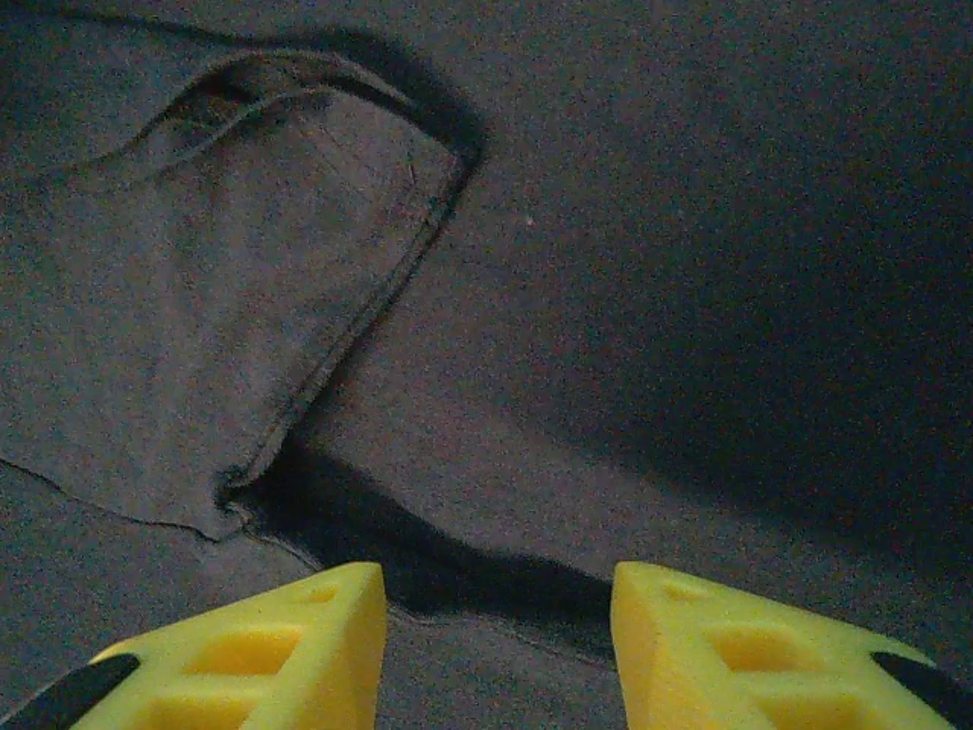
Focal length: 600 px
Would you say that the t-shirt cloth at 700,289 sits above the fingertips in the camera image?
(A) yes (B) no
(A)
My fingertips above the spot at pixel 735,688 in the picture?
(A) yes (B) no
(A)
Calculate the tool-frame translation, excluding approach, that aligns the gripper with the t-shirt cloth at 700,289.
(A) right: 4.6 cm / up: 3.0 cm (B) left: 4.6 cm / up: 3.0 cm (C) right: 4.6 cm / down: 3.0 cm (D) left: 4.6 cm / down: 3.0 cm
(A)
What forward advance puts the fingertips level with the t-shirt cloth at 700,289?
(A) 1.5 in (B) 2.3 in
(B)
